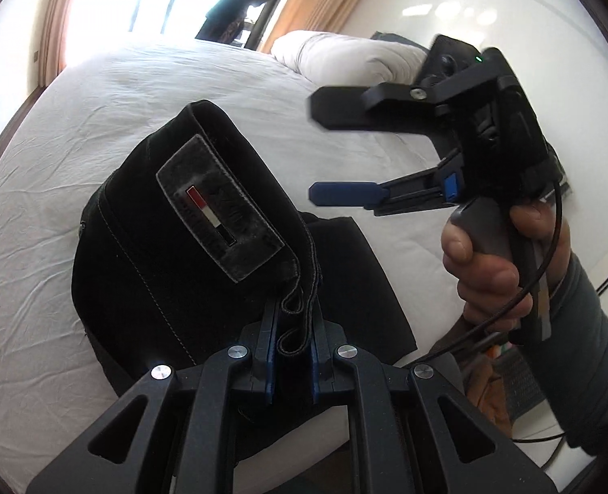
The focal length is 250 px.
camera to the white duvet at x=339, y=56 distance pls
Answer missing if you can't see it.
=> 89 centimetres
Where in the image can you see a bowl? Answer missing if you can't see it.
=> missing
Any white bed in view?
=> yes
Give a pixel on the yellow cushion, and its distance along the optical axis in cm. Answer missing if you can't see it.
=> missing
